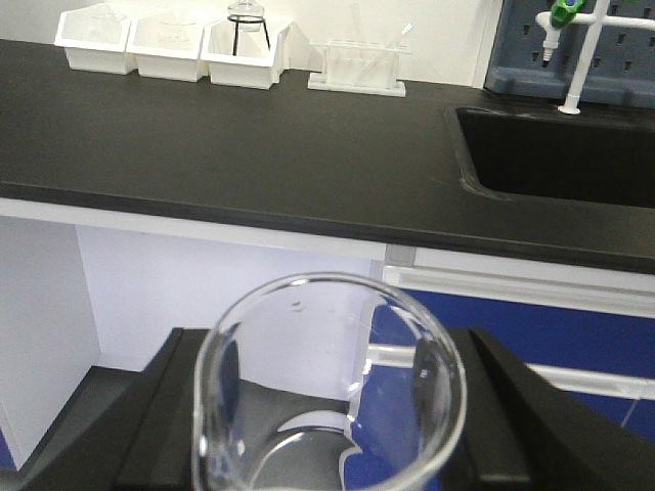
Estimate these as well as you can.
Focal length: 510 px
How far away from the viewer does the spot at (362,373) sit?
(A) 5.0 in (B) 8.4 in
(A) 5.0 in
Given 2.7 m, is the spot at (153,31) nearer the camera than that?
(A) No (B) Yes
(B) Yes
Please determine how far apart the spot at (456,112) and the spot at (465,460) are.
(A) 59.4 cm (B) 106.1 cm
(B) 106.1 cm
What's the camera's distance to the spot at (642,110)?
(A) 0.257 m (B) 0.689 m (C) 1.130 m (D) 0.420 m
(C) 1.130 m
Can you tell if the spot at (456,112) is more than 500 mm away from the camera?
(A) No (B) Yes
(B) Yes
